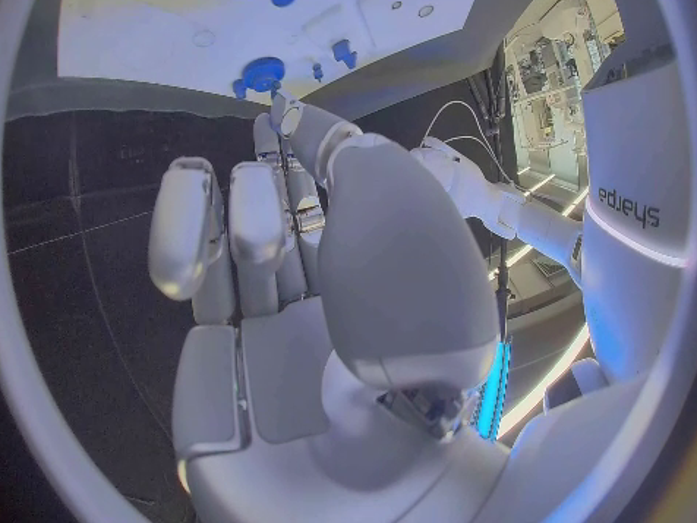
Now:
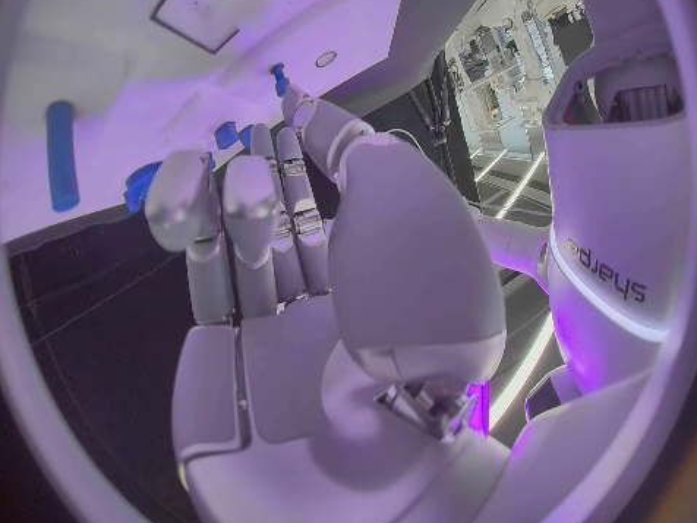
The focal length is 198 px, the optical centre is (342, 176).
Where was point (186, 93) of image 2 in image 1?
out of view
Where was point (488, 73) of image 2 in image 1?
[545, 88]
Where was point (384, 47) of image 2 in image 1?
[462, 18]
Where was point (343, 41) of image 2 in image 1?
[438, 1]
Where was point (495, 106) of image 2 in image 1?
[549, 124]
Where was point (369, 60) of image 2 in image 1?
[450, 26]
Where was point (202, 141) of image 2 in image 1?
[320, 49]
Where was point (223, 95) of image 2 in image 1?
[355, 12]
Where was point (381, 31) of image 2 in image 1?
[464, 2]
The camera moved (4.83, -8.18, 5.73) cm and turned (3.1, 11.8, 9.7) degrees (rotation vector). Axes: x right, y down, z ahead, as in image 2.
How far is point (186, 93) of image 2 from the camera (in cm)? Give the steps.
Same point in image 1: out of view, so can't triangulate
Depth by eye ~ 11.1 cm
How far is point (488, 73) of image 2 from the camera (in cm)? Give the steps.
Same point in image 1: (545, 88)
Lens distortion: too large to triangulate
Depth by eye ~ 264.2 cm
